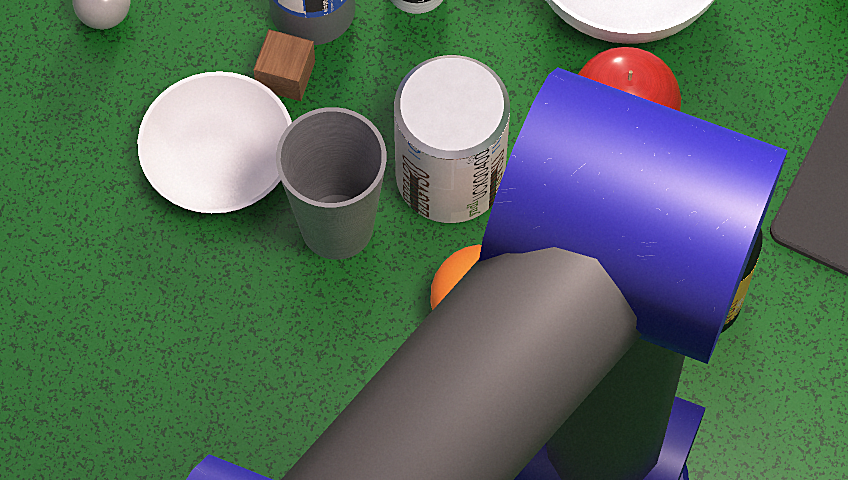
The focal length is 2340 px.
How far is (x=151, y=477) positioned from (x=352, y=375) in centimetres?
14.6

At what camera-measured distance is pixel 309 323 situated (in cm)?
154.7

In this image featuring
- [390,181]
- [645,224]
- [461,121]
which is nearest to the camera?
[645,224]

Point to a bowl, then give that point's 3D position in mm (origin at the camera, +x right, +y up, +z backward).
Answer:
(213, 142), at (-143, 66, -1594)

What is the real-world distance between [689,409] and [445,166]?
22.9 cm

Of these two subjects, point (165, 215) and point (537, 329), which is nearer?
point (537, 329)

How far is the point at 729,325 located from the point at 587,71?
193 mm

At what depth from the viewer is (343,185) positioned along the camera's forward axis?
156.7 cm

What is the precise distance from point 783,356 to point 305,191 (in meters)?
0.333

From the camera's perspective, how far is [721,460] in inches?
59.45

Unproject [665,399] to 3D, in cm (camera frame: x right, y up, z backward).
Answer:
(12.0, -8.0, -116.7)

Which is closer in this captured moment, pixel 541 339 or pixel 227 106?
pixel 541 339

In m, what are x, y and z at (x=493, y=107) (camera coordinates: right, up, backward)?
(0.044, 0.084, -1.487)

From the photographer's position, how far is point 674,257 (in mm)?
898

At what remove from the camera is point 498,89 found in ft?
4.895

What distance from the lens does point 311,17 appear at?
5.220 ft

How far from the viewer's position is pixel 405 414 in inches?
35.54

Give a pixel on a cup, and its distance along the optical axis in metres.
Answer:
(333,173), 1.554 metres

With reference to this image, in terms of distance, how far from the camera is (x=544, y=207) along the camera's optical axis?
90.6cm
